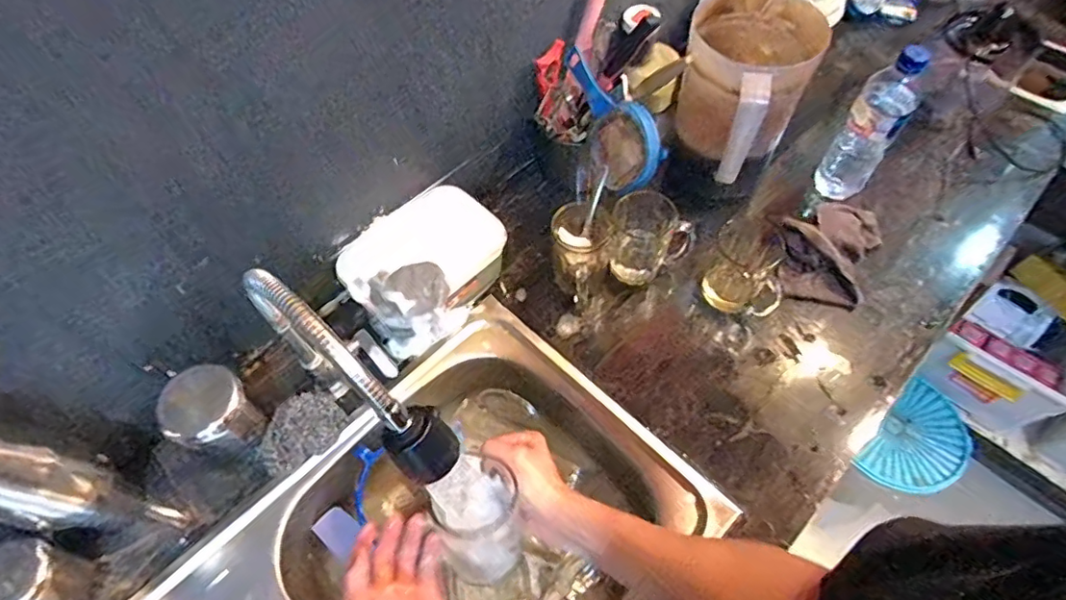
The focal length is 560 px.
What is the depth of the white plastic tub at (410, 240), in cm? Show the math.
Edge pixels: (340, 252), (503, 251)
True size ≈ 21.6 cm
Size in pixels = sqrt((503 - 340)^2 + (252 - 251)^2) = 163 px
Depth = focal length * true size / size in pixels = 560 * 21.6 / 163 = 74.2 cm
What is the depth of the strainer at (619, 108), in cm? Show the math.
Edge pixels: (576, 47), (627, 193)
True size ≈ 20.0 cm
Size in pixels = sqrt((627 - 576)^2 + (193 - 47)^2) = 155 px
Depth = focal length * true size / size in pixels = 560 * 20.0 / 155 = 72.3 cm
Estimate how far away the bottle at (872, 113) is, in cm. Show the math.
Edge pixels: (922, 45), (822, 197)
True size ≈ 24.5 cm
Size in pixels = sqrt((922 - 822)^2 + (197 - 45)^2) = 182 px
Depth = focal length * true size / size in pixels = 560 * 24.5 / 182 = 75.4 cm
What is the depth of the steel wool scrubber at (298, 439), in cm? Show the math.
Edge pixels: (259, 453), (338, 405)
True size ≈ 10.7 cm
Size in pixels = sqrt((338 - 259)^2 + (453 - 405)^2) = 92 px
Depth = focal length * true size / size in pixels = 560 * 10.7 / 92 = 65.1 cm
